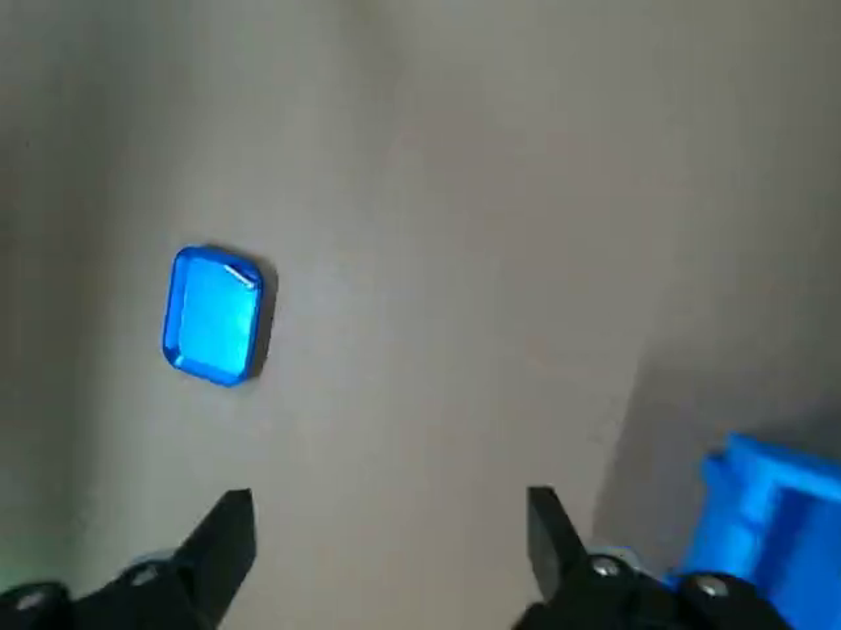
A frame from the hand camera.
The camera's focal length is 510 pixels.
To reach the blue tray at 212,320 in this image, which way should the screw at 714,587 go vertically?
up
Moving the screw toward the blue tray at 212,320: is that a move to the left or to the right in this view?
left
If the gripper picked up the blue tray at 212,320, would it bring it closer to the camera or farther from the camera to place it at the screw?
closer
